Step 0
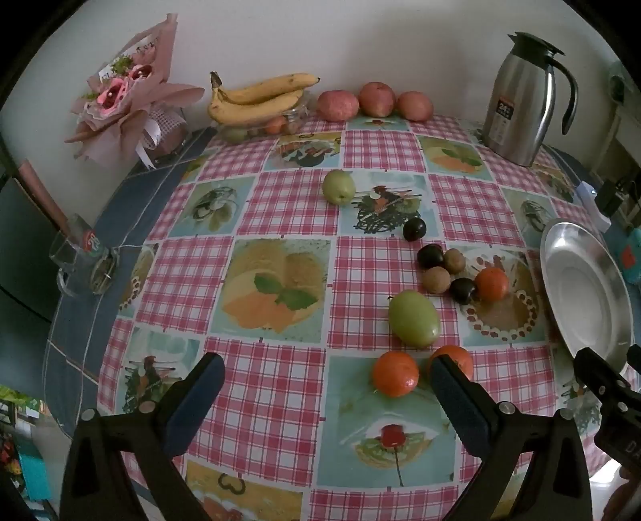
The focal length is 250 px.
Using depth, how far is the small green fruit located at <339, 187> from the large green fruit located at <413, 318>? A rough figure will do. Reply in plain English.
Approximately 168 millimeters.
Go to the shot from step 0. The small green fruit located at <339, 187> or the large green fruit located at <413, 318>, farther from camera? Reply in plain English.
The more distant is the small green fruit.
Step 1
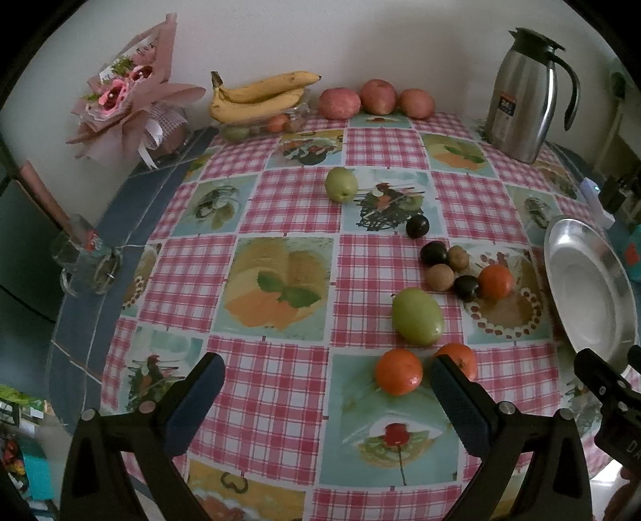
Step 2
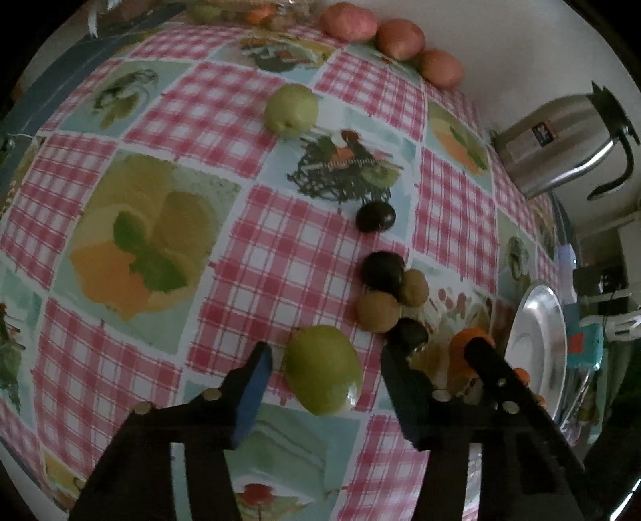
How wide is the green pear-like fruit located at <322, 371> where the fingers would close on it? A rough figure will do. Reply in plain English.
Roughly 39 millimeters.
